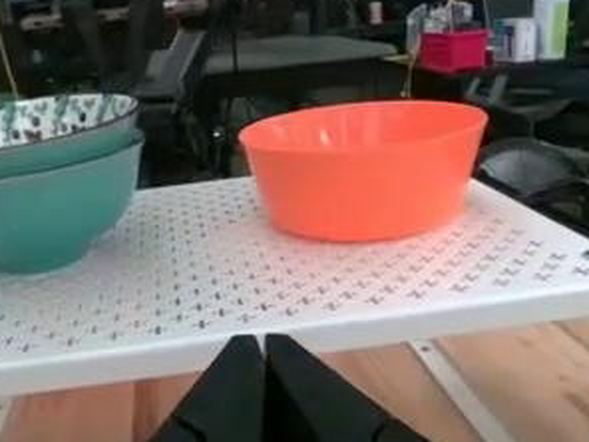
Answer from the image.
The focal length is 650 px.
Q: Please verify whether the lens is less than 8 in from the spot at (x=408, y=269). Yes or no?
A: no
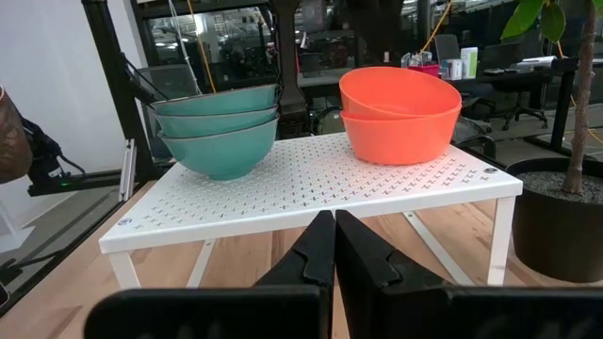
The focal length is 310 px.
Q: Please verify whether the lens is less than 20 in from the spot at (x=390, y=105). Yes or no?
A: yes
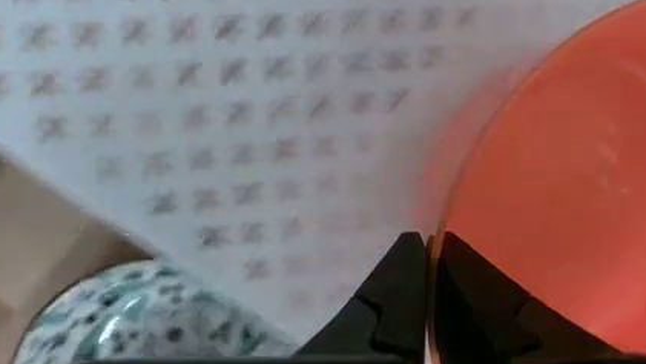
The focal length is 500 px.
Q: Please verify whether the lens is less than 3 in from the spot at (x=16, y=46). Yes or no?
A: no
